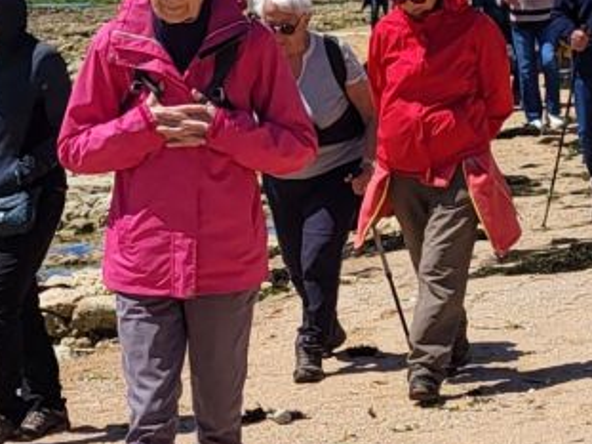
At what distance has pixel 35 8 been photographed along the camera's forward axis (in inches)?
1686

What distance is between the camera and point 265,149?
4882mm

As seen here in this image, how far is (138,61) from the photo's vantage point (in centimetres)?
489

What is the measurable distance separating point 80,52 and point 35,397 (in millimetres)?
21448

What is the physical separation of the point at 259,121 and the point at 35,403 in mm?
2828

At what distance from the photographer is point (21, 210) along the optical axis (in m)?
6.44

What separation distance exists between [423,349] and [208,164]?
2702mm

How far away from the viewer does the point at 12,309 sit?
727 centimetres

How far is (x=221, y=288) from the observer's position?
4958 millimetres

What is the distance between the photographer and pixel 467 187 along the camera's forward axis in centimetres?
750

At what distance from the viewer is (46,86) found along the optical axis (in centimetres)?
637

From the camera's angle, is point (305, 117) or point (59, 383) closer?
point (305, 117)

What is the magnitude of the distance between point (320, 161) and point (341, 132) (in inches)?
4.4

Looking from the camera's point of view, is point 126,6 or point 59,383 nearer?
point 126,6

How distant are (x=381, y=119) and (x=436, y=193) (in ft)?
0.96

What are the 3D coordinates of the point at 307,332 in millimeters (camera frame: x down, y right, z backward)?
(340, 34, -7965)

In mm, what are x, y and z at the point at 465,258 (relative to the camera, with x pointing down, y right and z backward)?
(105, 492, -7535)

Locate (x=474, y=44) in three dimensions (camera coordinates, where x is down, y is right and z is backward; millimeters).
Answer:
(-524, 527, -7632)

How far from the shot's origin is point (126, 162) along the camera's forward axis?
485cm

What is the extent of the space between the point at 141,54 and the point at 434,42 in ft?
9.23
